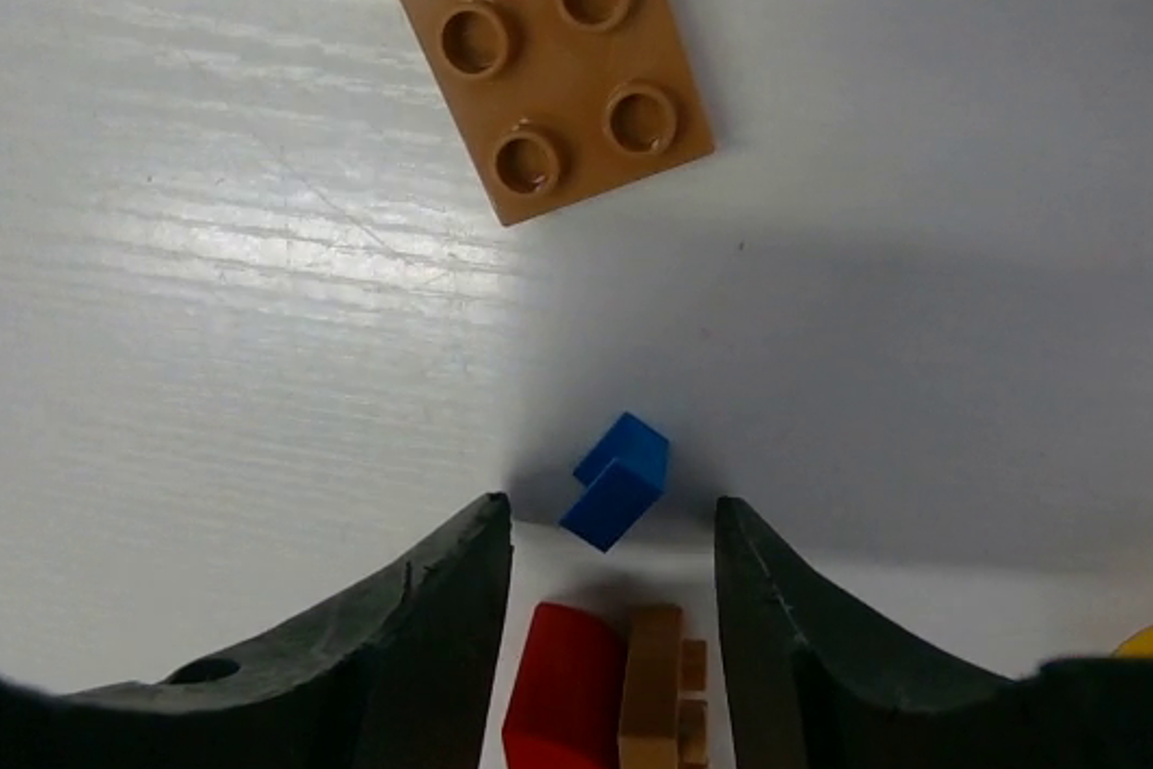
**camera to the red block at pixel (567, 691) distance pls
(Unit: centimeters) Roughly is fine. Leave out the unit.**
15

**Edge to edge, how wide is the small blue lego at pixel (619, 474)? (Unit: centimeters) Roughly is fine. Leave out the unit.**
2

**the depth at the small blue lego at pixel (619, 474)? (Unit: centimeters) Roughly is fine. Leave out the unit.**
13

